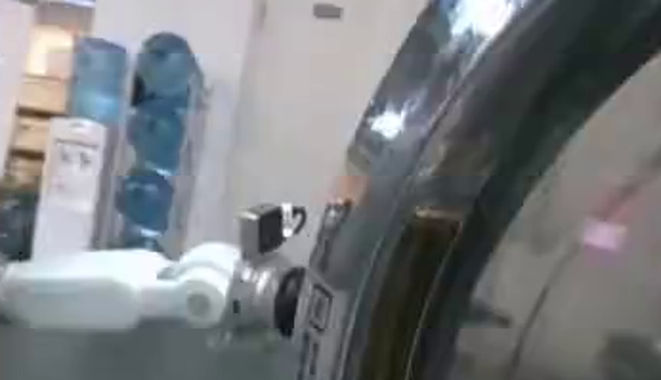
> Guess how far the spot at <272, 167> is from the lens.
144.9in
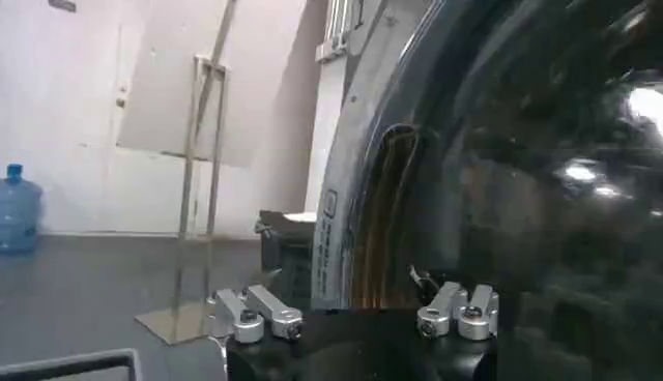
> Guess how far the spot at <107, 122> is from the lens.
112.8in
